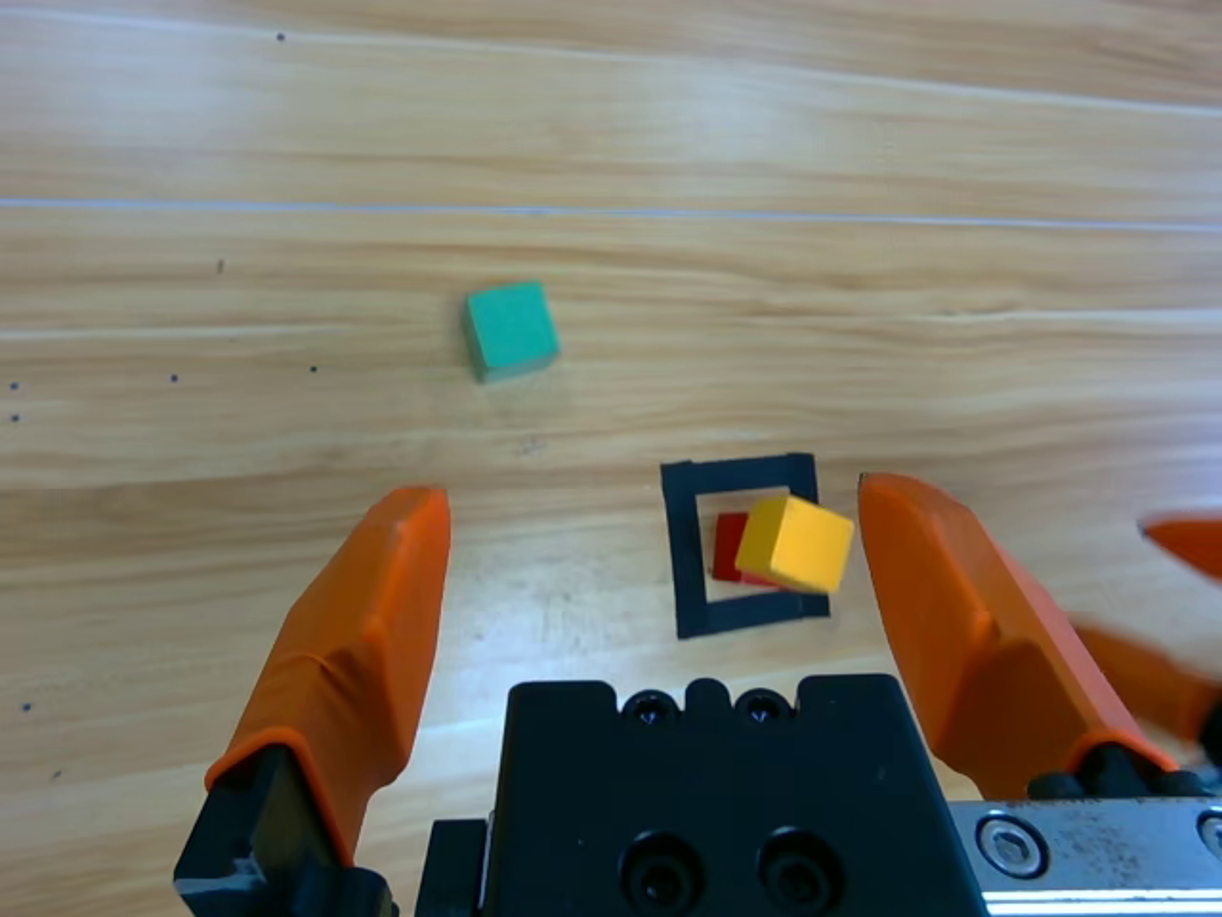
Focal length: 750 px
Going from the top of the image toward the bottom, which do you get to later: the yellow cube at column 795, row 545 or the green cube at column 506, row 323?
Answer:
the yellow cube
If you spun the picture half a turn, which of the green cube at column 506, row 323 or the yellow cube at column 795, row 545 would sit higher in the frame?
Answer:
the yellow cube
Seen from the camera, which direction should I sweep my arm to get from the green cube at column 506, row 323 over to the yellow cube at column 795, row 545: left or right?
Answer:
right
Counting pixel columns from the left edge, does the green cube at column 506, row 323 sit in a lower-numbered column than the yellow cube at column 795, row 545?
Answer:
yes
